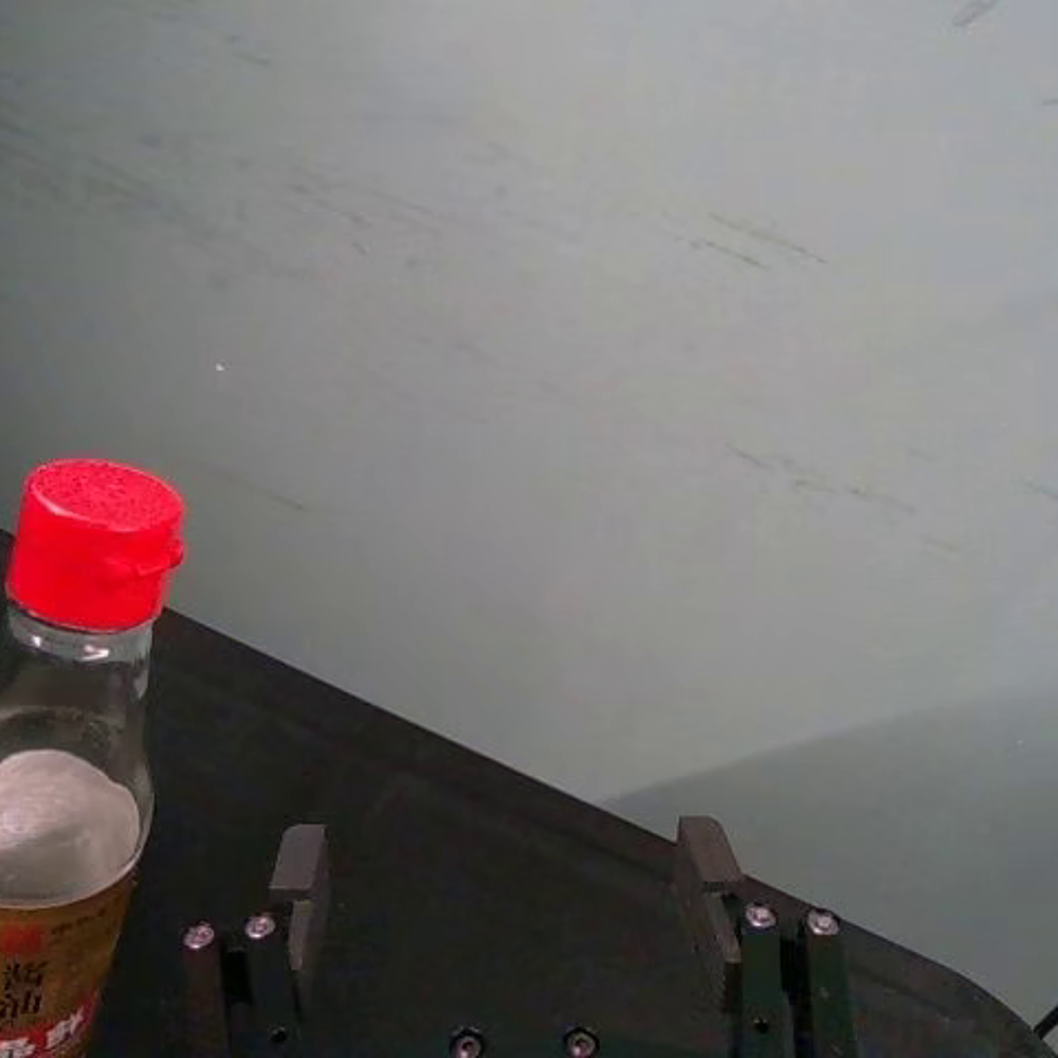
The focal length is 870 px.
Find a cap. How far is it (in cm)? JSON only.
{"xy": [98, 549], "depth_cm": 15.4}
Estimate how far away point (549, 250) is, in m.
0.638
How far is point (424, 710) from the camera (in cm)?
78.2
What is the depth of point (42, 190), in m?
0.722
